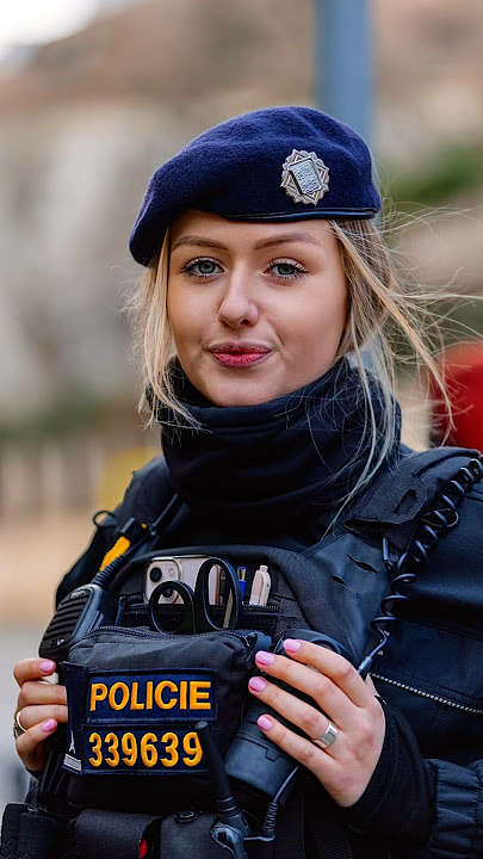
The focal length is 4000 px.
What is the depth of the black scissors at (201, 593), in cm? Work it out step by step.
Edge pixels: (148, 599), (242, 599)
Actual span parallel to the image plane ≈ 6.8 cm
Span in the image = 242 − 148 = 94 px
Distance = focal length × actual span ÷ span in the image = 4000 × 6.8 ÷ 94 = 289.4 cm
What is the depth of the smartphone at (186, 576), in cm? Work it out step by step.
Edge pixels: (145, 578), (220, 581)
Actual span parallel to the image plane ≈ 5.5 cm
Span in the image = √((220 − 145)² + (581 − 578)²) = 75 px
Distance = focal length × actual span ÷ span in the image = 4000 × 5.5 ÷ 75 = 293.3 cm
